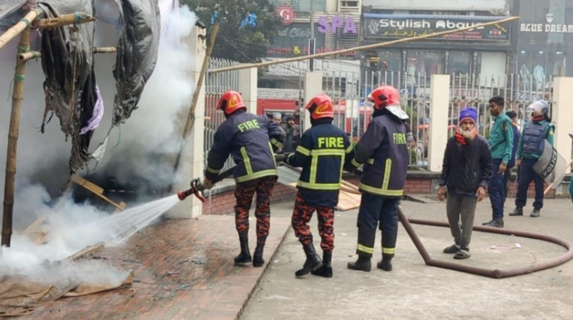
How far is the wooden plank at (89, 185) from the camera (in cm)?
875.0
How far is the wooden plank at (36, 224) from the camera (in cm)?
767.4
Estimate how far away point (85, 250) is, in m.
7.371
